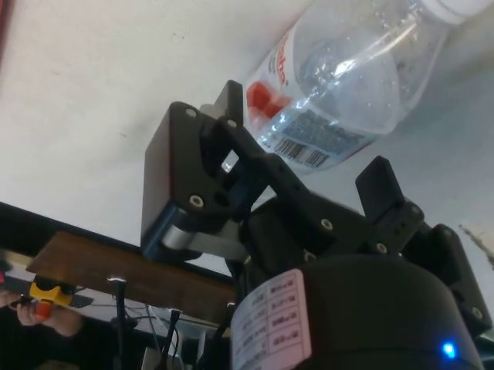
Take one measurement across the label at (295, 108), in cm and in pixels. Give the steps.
Physical size: about 6.5 cm
Opposite edges: (262, 64), (336, 164)
Apparent size = sqrt((336 - 262)^2 + (164 - 64)^2) = 124 px
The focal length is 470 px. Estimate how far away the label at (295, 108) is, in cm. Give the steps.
Distance from the camera = focal length * physical size / apparent size = 470 * 6.5 / 124 = 24.6 cm
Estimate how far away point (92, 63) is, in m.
0.307
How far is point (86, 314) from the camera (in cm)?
173.6
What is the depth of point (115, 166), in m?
0.436
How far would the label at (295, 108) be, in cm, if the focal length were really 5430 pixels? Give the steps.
Distance from the camera = focal length * physical size / apparent size = 5430 * 6.5 / 124 = 284.6 cm
